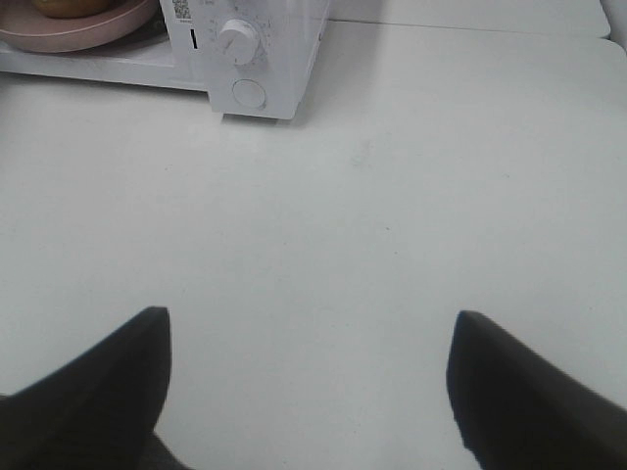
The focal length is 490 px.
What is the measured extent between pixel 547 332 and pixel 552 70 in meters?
0.360

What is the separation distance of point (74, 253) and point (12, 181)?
128 millimetres

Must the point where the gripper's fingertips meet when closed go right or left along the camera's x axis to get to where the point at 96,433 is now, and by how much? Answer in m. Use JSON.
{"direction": "left", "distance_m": 0.034}

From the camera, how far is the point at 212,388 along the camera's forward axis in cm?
35.6

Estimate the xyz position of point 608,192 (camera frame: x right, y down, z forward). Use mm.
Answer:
(279, -23, 467)

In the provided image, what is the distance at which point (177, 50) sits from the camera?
19.00 inches

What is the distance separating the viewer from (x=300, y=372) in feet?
1.184

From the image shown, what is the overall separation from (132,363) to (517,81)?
1.936ft

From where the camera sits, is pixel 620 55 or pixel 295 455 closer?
pixel 295 455

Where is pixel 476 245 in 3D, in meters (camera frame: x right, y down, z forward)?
(0.142, 0.025, 0.430)

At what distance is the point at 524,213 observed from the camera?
1.481 ft

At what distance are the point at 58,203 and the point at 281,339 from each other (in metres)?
0.265

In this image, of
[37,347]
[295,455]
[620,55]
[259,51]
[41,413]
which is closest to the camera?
[41,413]

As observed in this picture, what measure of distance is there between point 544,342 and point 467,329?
300mm

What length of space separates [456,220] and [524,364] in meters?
0.366

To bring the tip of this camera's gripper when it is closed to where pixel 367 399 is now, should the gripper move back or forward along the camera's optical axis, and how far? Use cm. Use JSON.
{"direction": "forward", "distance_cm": 22.7}

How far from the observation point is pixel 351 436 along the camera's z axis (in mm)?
332

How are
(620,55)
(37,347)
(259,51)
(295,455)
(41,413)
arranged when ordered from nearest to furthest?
(41,413)
(295,455)
(37,347)
(259,51)
(620,55)

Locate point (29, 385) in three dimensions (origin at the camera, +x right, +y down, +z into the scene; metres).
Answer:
(-0.207, 0.123, 0.361)

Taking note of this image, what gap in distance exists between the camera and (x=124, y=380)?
89mm

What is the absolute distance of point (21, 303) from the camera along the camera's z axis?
40.5cm

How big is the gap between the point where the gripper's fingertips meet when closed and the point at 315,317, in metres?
0.273

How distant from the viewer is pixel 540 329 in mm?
378

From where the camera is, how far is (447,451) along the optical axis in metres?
0.324

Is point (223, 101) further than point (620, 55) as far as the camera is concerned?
No

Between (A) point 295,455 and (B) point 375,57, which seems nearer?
(A) point 295,455

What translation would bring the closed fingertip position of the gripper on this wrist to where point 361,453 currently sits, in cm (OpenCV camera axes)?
(3.2, 12.5, 20.5)
